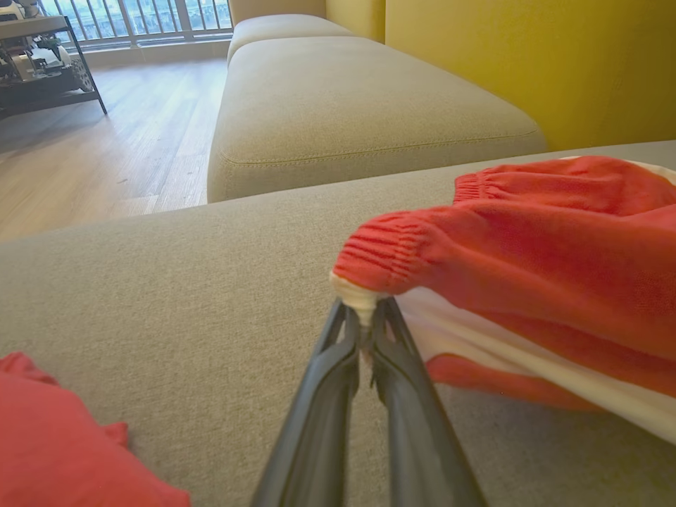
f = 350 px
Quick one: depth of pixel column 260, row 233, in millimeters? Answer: About 270 mm.
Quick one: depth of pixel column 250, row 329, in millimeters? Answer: About 188 mm.
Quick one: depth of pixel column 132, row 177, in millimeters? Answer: About 1283 mm.
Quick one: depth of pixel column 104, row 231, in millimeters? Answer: About 308 mm.
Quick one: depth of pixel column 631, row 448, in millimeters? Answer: About 123 mm.
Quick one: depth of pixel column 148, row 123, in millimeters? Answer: About 1764 mm.
